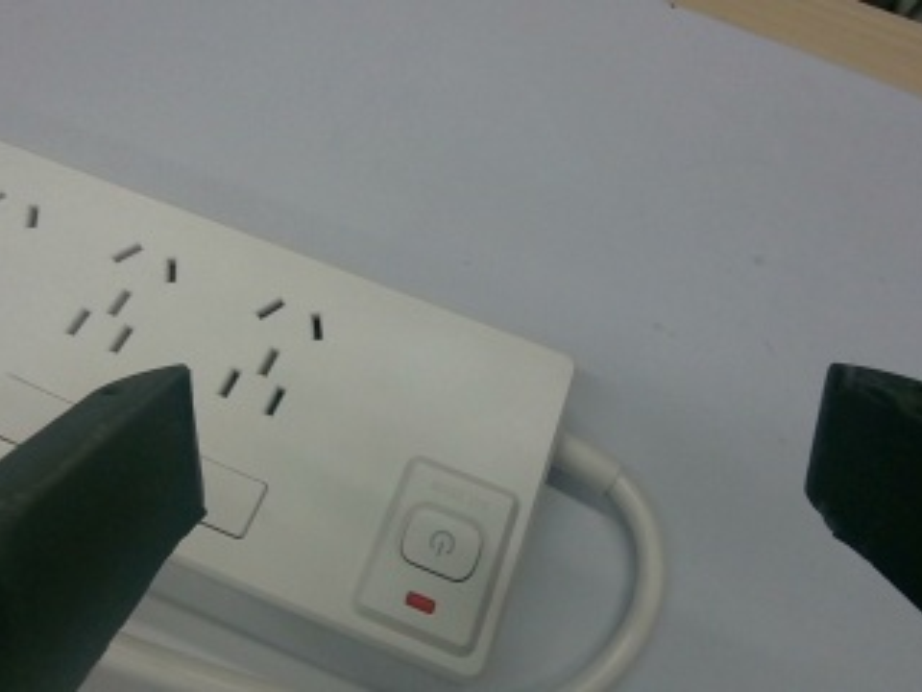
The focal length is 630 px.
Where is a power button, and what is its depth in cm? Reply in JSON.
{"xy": [439, 546], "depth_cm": 14.4}
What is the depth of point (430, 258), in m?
0.209
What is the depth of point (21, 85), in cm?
22.6
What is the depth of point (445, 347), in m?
0.169
